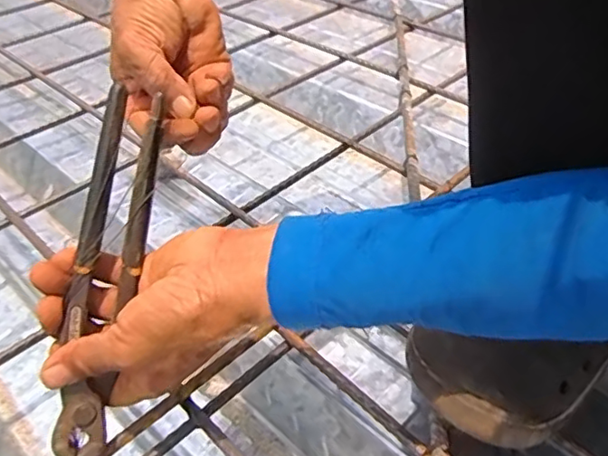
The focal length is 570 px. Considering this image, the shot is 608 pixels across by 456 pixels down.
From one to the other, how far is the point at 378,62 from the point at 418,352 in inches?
22.59

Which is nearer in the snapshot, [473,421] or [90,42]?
[473,421]

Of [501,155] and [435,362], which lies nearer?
[501,155]

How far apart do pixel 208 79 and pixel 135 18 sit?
0.068 meters

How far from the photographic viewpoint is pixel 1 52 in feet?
2.992

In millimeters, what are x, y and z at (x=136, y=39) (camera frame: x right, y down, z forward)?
(-109, -124, 383)

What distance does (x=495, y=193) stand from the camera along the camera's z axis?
26.7cm

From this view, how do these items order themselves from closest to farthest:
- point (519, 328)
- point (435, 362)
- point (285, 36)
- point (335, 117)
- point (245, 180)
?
point (519, 328)
point (435, 362)
point (245, 180)
point (335, 117)
point (285, 36)

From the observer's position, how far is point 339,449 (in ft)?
1.338

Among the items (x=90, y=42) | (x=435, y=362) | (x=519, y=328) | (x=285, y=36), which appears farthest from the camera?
(x=90, y=42)

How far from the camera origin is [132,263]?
361 mm

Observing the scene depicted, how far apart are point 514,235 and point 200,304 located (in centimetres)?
16.1

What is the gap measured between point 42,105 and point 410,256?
70.5cm

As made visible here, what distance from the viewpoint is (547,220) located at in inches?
9.78

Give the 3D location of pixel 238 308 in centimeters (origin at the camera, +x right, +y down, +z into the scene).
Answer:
(-3.3, 4.1, 30.3)

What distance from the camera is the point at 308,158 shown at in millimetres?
734

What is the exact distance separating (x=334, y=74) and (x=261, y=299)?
53.7 cm

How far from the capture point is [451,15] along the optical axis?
92.1 centimetres

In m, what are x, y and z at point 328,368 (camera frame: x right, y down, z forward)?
(0.018, 0.096, 0.400)

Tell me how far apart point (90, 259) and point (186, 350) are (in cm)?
8.9

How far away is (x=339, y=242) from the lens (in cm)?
28.8

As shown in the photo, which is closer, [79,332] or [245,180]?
[79,332]

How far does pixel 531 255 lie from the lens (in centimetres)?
24.6
